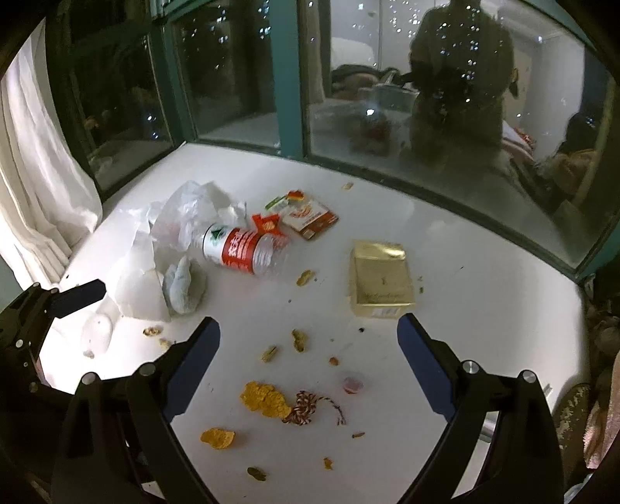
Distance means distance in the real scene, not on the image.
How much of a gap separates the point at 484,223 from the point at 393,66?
0.363 m

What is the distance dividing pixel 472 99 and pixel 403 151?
18.9cm

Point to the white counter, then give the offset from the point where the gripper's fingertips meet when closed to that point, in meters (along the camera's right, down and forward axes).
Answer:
(484,302), offset (0.281, 0.037, 0.165)

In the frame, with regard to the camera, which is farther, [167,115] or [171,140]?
[171,140]

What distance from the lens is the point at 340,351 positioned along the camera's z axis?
27.0 cm

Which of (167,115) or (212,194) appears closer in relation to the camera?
(212,194)

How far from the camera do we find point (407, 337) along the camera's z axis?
9.9cm

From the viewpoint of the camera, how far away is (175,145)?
718mm

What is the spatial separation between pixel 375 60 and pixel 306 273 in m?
0.403

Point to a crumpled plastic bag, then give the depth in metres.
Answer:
(186, 217), 0.349 metres

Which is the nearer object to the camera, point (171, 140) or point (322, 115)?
point (322, 115)

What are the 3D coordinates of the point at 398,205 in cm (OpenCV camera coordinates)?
(18.4, -10.2, 44.3)

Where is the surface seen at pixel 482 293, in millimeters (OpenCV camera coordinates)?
(284, 60, 305)

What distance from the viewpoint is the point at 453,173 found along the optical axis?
0.389 meters

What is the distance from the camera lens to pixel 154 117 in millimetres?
585

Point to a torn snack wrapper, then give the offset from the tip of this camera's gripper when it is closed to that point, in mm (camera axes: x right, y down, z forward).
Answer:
[308,215], offset (2, -109, 285)

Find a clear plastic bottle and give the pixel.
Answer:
[246,250]

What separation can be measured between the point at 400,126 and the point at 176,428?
1.986 ft

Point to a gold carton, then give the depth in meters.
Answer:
[380, 277], 0.297 meters

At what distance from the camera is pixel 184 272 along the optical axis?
296 millimetres

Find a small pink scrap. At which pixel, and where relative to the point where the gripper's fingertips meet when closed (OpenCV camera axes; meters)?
[352,384], offset (0.051, 0.110, 0.113)

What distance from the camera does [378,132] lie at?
1.389 ft

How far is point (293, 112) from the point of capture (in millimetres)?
465
